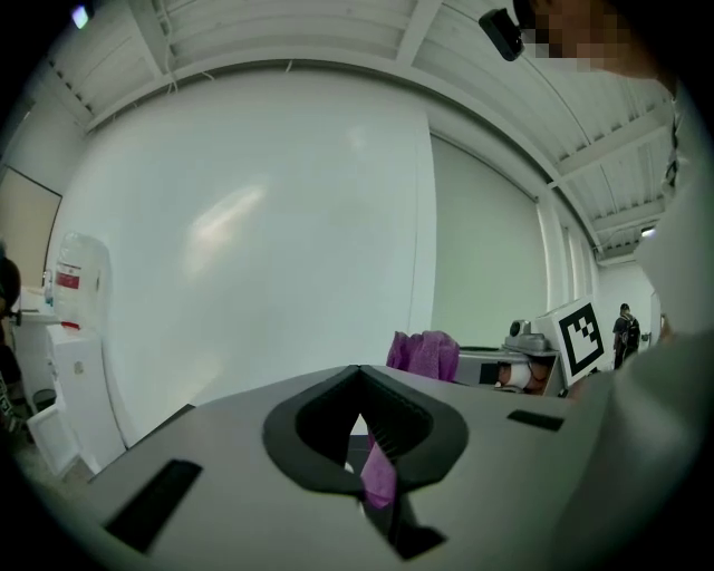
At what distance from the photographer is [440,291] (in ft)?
3.046

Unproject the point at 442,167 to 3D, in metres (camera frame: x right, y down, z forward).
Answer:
(0.623, -0.868, 1.011)

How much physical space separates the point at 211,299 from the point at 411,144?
1155mm

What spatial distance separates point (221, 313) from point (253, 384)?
269 millimetres

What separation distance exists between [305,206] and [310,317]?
1.325ft

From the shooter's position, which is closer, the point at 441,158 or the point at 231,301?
the point at 231,301

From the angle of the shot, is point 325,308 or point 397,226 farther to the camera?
point 397,226

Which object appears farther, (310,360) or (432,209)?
(432,209)

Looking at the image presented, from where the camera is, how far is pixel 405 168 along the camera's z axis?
0.691 meters

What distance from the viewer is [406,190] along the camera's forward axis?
67.9cm

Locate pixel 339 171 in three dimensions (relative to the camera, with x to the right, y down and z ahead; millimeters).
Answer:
(-74, -478, 620)

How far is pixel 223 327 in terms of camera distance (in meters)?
0.480

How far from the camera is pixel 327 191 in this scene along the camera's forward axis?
60.2 cm

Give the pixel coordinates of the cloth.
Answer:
(422, 355)

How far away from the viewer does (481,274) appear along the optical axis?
1015mm

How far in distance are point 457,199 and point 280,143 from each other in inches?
44.97

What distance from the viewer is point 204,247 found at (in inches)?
19.13

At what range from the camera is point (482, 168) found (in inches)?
44.28
